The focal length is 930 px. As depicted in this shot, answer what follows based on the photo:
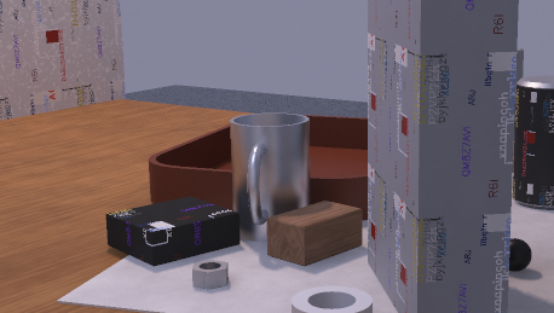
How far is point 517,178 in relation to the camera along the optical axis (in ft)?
2.933

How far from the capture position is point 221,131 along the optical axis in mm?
1097

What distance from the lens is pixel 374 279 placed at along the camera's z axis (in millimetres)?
703

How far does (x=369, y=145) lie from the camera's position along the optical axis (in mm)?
713

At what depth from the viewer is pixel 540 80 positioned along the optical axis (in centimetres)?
87.7

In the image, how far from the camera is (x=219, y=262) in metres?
0.709

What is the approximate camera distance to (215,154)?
1.086 m

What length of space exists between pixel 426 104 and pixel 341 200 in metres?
0.308

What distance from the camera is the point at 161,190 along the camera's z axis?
0.920m

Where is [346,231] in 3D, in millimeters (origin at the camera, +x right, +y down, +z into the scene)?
(58, 62, 767)

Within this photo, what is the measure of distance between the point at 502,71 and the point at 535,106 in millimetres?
328

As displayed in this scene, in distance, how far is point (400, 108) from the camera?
60.1cm

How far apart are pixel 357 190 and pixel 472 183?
0.291 m

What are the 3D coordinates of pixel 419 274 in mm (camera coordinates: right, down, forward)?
(89, 74, 574)

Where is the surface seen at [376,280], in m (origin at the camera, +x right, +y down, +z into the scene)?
(0.076, 0.095, 0.700)
